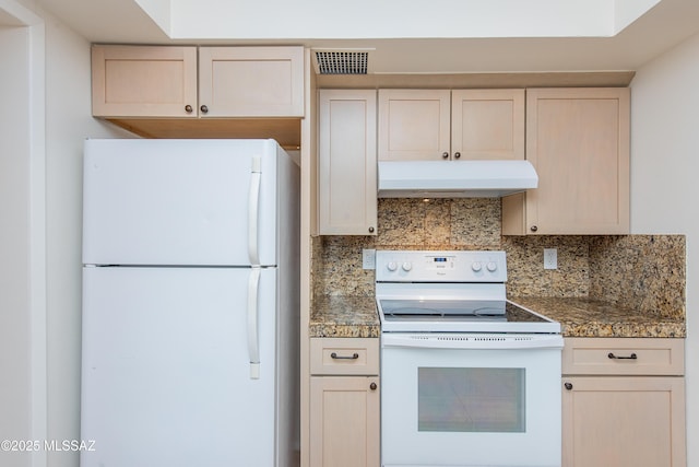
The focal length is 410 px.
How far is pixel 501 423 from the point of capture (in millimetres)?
1712

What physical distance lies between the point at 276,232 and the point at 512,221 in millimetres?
1322

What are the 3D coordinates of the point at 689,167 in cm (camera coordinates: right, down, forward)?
(139, -27, 165)

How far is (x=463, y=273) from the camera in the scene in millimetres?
2285

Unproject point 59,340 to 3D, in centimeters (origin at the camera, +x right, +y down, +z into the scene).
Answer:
(-106, 39, 148)

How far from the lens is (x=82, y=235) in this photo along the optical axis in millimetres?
1566

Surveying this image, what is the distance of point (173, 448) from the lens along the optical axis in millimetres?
1506

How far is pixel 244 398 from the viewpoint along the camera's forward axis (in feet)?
4.94

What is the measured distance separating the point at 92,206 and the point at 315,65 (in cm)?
111

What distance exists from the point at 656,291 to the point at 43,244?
251 cm

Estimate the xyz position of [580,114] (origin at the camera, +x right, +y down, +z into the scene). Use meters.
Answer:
(1.16, -0.60, 2.03)

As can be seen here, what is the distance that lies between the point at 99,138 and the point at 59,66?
328 millimetres

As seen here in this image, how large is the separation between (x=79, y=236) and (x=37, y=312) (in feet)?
1.07

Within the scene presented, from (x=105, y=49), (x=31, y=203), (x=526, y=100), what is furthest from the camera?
(x=526, y=100)

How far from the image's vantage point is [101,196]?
1.50 meters

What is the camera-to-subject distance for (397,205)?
2.37m

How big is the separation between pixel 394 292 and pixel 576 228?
0.99 meters

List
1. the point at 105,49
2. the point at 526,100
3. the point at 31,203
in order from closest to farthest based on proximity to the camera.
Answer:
the point at 31,203 → the point at 105,49 → the point at 526,100

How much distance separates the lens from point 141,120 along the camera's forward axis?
1813 mm

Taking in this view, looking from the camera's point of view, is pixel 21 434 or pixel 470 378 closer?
pixel 21 434

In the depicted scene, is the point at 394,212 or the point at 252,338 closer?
the point at 252,338

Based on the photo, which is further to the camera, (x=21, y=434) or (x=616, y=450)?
(x=616, y=450)

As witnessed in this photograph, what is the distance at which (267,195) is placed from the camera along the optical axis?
1.50m
